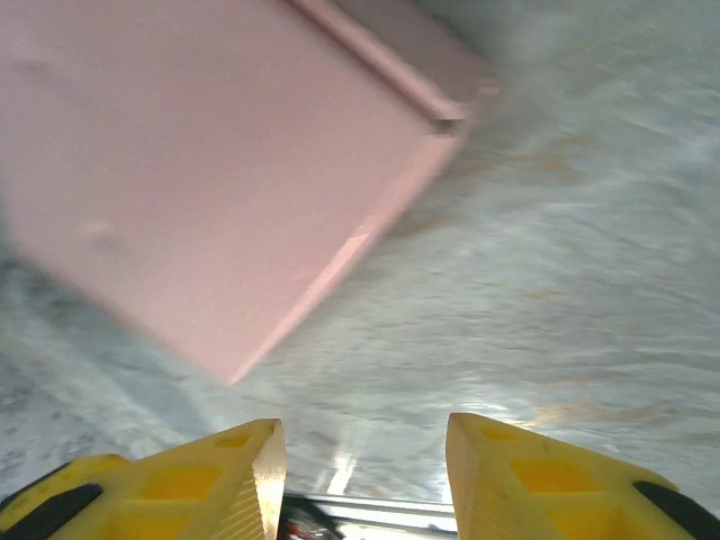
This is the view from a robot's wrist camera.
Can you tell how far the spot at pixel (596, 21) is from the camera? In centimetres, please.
9.5 centimetres
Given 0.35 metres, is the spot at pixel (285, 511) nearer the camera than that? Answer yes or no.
no
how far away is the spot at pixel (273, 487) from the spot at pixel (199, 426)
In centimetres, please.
38.0 centimetres
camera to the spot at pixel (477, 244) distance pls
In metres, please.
0.148 metres
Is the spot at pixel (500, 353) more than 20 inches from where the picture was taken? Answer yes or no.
no
